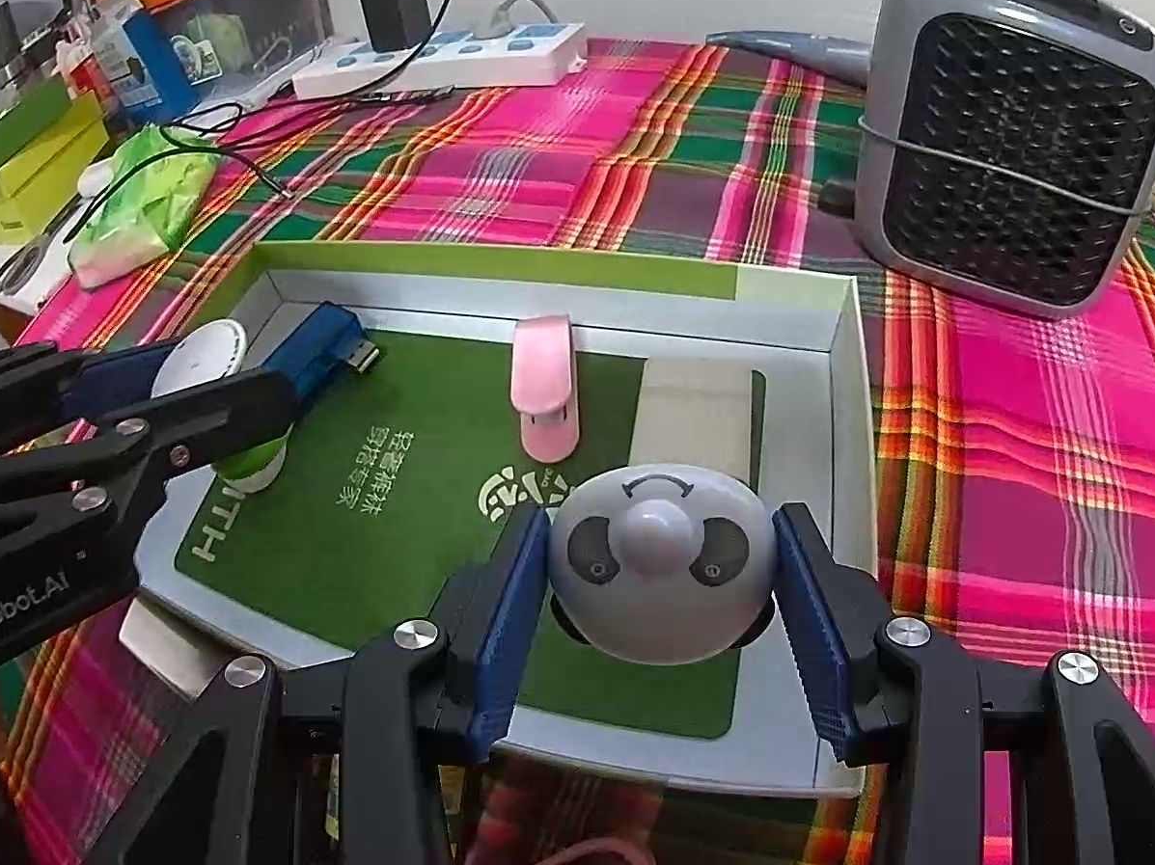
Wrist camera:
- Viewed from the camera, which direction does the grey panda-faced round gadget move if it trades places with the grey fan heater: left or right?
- right
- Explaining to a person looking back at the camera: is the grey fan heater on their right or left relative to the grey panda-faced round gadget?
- left
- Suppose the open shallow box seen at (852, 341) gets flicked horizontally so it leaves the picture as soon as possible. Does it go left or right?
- right
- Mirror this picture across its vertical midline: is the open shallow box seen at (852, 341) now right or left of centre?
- left
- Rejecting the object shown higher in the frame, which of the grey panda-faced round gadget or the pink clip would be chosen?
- the grey panda-faced round gadget
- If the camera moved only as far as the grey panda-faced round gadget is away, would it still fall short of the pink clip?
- yes
